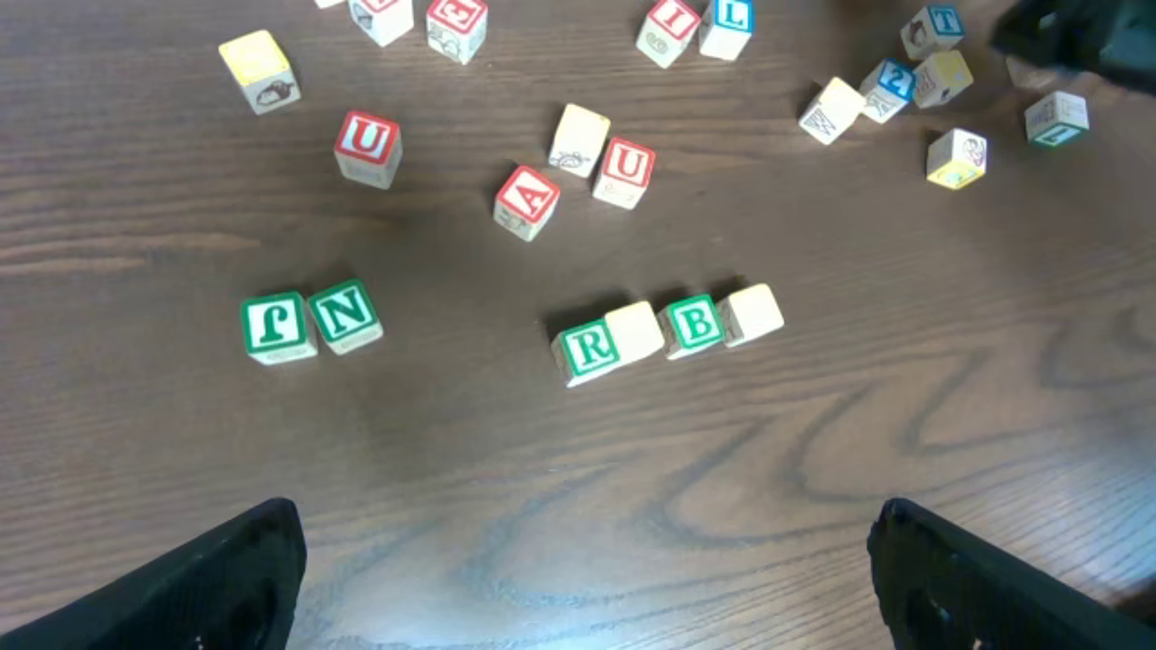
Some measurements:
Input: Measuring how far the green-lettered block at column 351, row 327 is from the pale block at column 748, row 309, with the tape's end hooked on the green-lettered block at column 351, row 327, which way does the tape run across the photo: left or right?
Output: Right
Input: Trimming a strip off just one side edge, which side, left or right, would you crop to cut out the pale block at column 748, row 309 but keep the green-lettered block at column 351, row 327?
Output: Right
